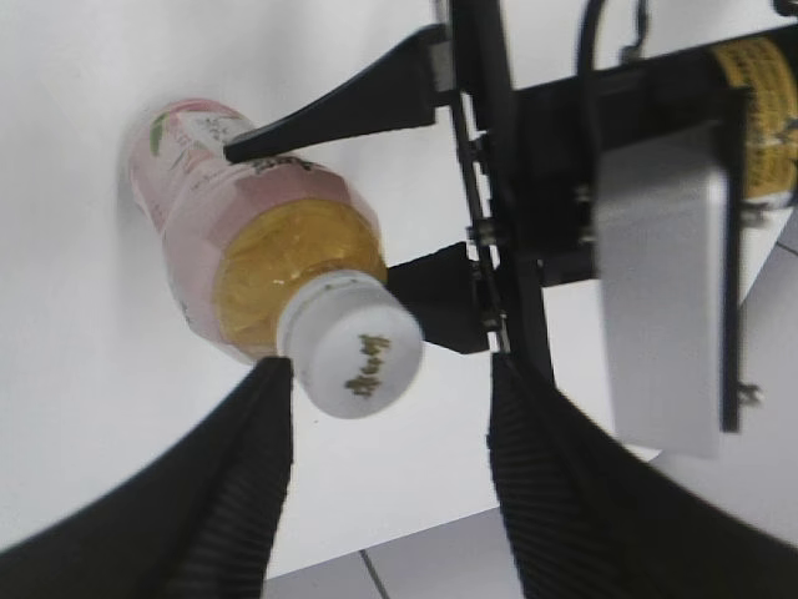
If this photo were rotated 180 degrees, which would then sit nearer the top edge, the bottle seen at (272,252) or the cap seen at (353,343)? The cap
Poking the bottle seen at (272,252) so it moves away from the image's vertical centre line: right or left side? Right
